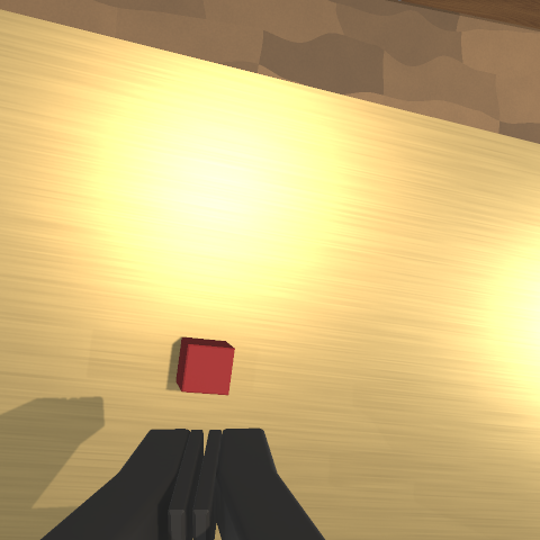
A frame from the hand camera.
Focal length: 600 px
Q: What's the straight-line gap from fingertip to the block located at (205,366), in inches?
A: About 3.8 in.
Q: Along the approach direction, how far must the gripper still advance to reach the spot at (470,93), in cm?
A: 15.2 cm ahead.
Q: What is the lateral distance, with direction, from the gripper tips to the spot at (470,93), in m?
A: Around 0.100 m right.
